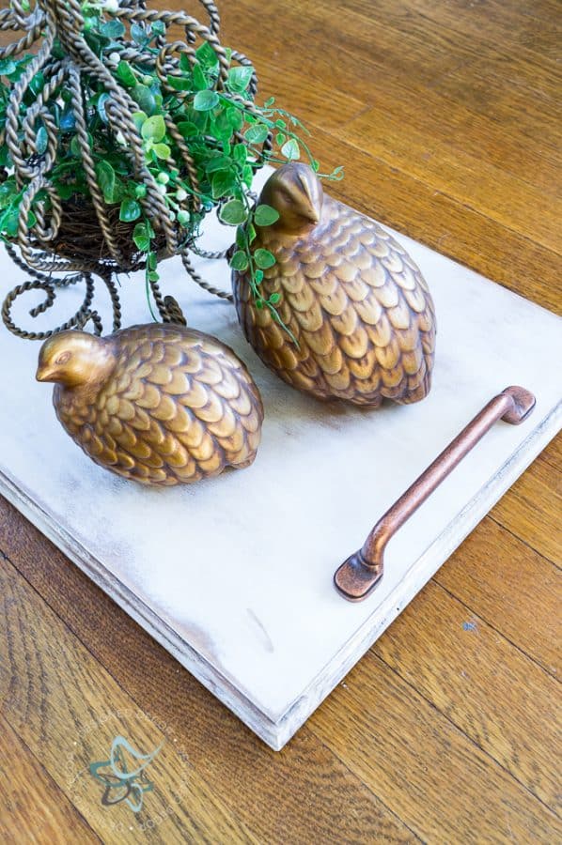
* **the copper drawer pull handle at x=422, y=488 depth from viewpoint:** 641 mm
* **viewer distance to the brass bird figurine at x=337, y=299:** 664 mm
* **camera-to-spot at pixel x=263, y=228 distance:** 674 mm
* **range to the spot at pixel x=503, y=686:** 648 mm
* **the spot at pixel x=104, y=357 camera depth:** 656 mm
